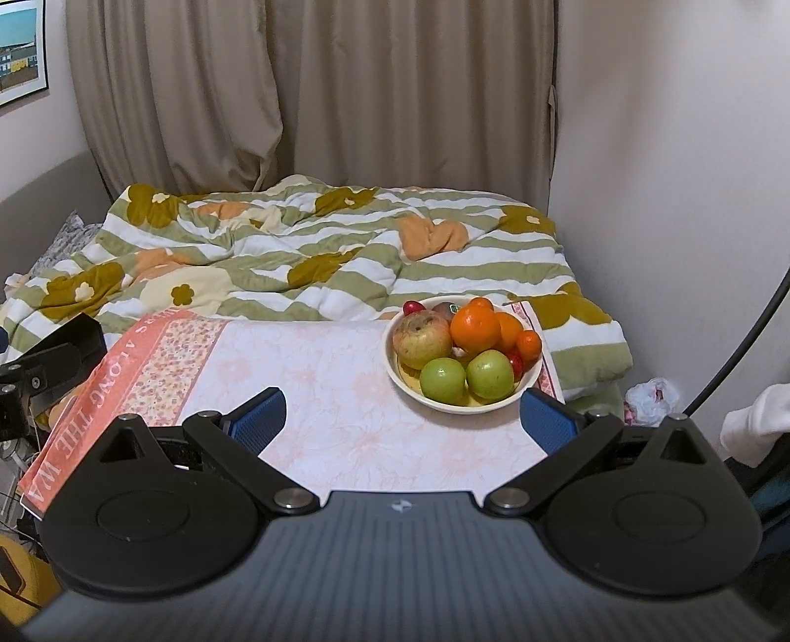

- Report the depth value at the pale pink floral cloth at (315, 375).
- around 45.3 cm
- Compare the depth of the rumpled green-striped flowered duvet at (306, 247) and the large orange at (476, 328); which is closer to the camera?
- the large orange
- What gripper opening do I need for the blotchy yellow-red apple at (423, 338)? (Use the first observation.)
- around 7.0 cm
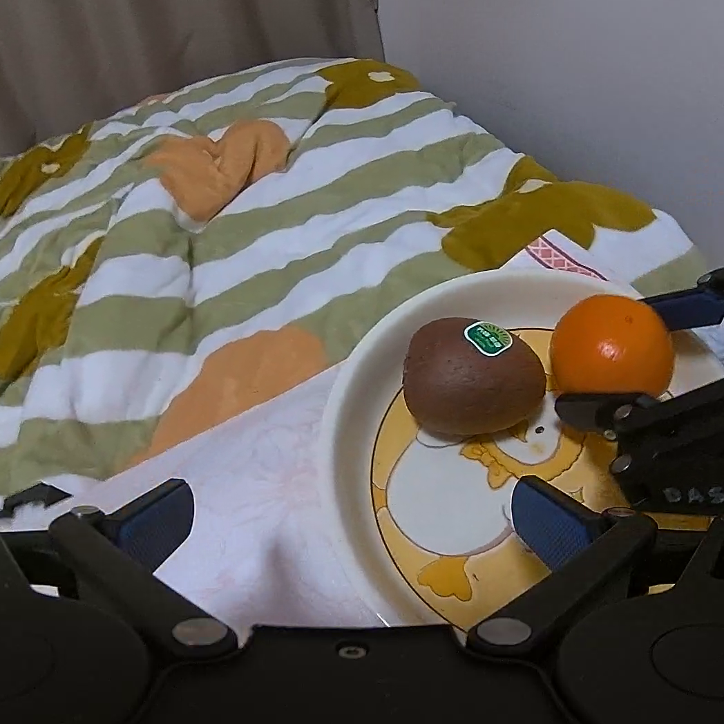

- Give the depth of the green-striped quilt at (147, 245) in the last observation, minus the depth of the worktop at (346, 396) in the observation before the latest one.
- 14.5 cm
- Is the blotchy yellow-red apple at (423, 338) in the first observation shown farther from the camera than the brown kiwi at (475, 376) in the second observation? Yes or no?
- yes
